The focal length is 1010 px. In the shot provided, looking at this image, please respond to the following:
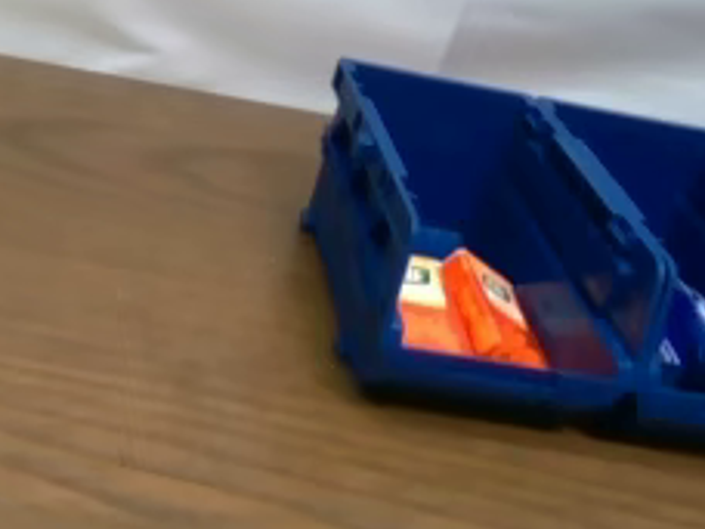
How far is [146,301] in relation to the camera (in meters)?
0.42

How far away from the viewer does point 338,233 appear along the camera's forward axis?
462 millimetres

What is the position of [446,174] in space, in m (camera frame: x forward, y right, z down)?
(0.530, 0.044, -0.045)

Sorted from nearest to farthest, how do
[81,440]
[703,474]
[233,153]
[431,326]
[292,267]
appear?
[81,440], [431,326], [703,474], [292,267], [233,153]

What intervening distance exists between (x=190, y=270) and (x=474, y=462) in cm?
14.5

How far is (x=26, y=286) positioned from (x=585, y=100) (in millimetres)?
396

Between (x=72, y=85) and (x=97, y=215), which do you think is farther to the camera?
(x=72, y=85)

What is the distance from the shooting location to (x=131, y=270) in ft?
1.44

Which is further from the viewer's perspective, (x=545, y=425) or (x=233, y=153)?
(x=233, y=153)

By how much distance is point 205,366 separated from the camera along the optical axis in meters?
0.40

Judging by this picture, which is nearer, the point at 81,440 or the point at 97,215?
the point at 81,440

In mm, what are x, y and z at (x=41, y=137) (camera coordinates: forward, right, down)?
(513, -164, -68)

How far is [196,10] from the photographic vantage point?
587mm

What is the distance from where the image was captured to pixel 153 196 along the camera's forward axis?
497 mm

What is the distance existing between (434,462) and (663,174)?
0.23 m

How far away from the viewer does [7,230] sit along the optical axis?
17.04 inches

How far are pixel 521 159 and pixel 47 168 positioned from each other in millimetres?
228

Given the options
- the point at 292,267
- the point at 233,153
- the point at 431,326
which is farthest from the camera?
the point at 233,153

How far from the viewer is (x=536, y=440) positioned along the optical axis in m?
0.43

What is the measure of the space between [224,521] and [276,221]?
0.683ft

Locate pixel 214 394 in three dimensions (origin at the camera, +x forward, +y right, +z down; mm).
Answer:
(388, -53, 50)

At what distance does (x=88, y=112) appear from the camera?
55.4 cm

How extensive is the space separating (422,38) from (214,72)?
124 millimetres
